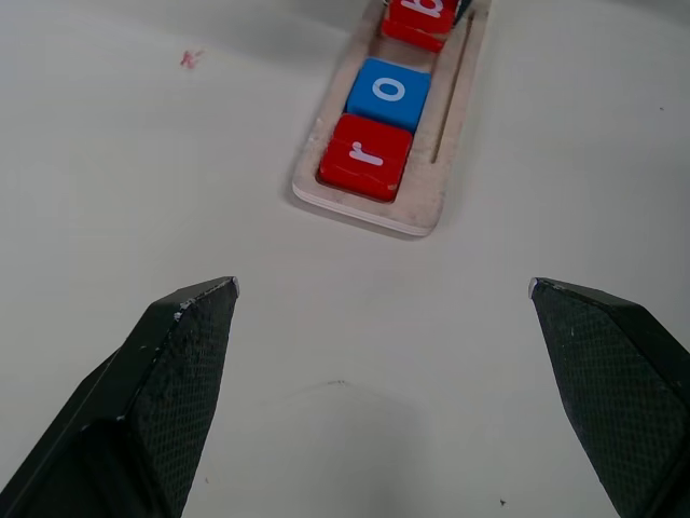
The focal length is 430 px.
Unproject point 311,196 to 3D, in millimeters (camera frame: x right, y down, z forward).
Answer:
(-13, -24, 160)

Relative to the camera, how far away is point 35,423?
11.8 cm

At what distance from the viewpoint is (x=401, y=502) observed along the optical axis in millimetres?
124

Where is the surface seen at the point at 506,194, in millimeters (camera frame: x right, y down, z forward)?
(66, -27, 174)

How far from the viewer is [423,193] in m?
0.165

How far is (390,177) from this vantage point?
162 mm

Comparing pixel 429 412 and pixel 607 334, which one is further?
pixel 429 412

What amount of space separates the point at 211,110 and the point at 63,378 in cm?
11.2

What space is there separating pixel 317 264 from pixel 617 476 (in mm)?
105

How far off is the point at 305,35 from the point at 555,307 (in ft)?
0.560

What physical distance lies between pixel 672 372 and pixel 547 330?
33mm

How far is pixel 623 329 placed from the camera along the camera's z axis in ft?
0.230

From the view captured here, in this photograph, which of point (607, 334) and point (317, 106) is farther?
point (317, 106)

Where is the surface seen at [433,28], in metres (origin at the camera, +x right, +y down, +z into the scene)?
(0.040, -0.105, 0.192)

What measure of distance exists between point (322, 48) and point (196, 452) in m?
0.180

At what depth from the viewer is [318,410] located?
0.436 ft

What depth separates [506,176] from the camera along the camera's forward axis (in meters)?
0.178

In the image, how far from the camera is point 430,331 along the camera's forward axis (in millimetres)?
147

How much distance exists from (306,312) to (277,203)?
4.3cm

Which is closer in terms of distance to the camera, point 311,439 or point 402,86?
point 311,439

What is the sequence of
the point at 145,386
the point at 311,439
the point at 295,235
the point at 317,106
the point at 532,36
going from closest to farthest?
the point at 145,386 < the point at 311,439 < the point at 295,235 < the point at 317,106 < the point at 532,36

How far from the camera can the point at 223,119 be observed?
17.2cm

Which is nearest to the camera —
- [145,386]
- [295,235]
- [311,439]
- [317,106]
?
[145,386]
